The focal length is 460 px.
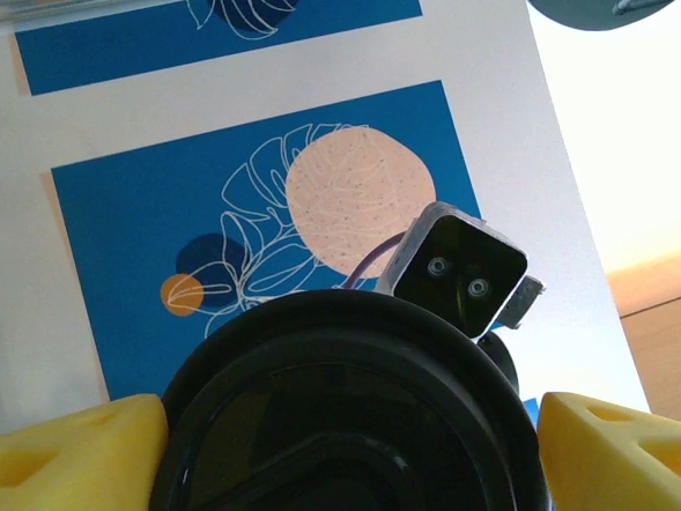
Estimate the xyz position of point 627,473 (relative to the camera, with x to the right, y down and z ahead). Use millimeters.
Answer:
(42, 32, 66)

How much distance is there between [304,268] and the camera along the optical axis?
694 mm

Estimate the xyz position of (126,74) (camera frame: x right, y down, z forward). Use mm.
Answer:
(-324, -274, 679)

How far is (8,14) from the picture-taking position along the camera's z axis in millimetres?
645

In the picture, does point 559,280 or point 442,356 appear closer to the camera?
point 442,356

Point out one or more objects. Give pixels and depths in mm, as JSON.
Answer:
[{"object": "flat black lid", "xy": [342, 410], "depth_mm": 85}]

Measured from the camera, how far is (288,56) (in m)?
0.713

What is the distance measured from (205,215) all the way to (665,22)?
155.8cm

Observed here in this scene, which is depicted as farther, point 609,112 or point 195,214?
point 609,112

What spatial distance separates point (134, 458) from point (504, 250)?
136 millimetres

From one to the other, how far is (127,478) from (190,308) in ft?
2.017

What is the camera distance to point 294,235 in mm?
696

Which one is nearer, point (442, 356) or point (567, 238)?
point (442, 356)

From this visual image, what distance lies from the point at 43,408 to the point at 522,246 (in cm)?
75.6

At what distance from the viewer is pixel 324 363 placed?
8.7cm

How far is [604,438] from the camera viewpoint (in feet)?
0.237

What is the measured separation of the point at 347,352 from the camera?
0.087 m

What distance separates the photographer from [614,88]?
4.403ft
